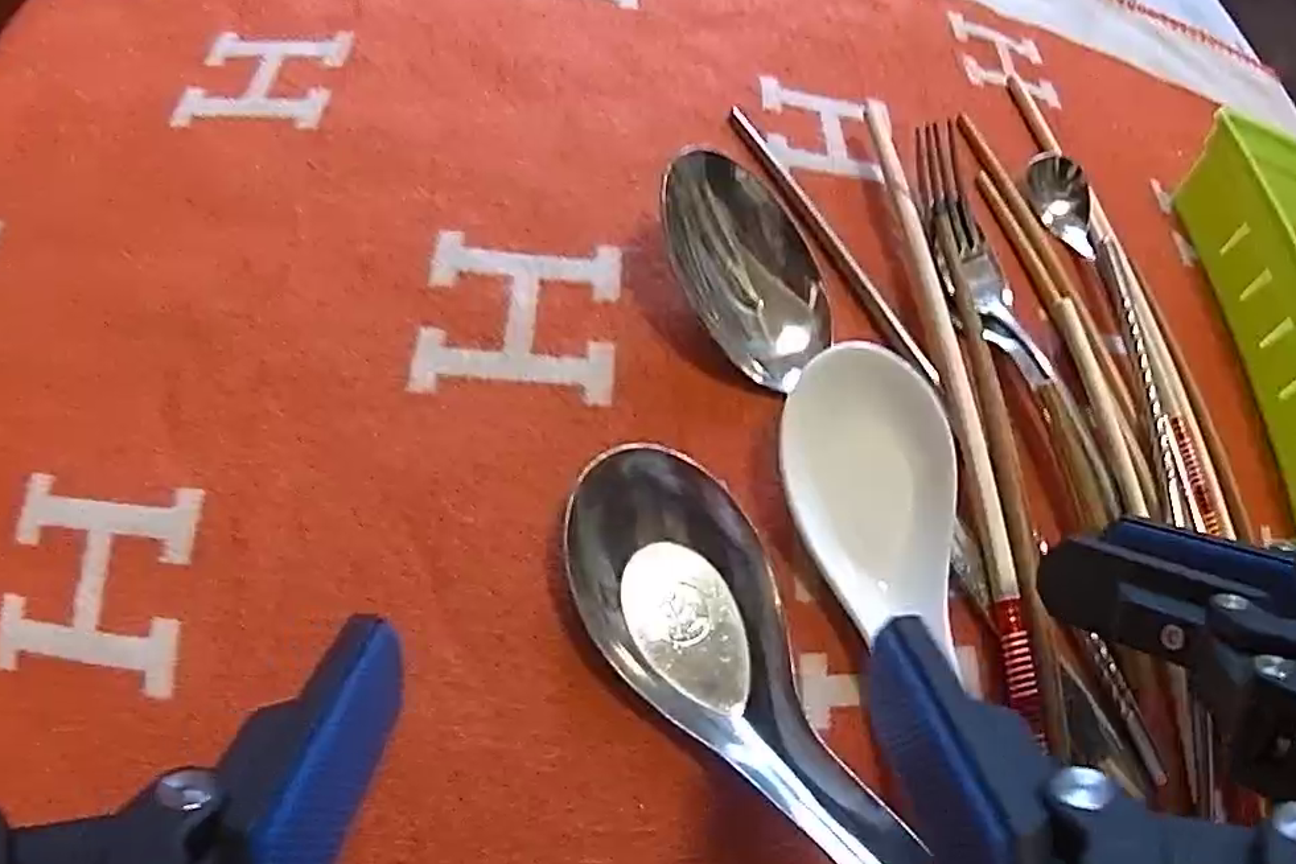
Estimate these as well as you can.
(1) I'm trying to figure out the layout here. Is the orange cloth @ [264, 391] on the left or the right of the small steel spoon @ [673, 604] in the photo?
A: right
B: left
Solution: B
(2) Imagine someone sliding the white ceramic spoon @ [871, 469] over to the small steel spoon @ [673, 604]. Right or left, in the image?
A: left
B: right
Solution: A
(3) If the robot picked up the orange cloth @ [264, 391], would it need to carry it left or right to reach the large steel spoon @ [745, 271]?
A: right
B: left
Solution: A
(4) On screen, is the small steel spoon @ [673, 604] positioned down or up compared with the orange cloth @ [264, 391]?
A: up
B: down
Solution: B
